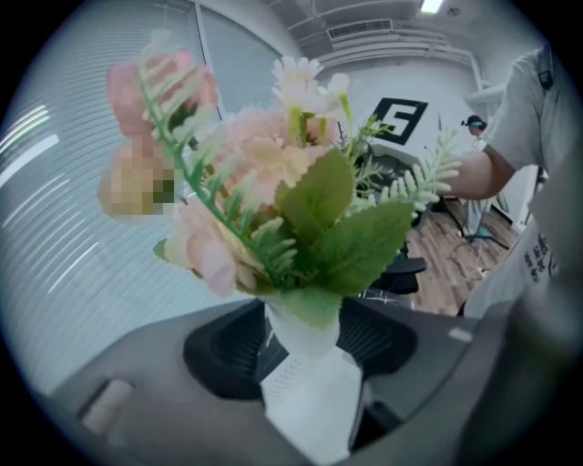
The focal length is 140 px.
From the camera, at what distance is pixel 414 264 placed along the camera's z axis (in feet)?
1.767

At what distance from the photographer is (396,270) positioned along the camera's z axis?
544mm

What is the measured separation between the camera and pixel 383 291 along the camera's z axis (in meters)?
0.522
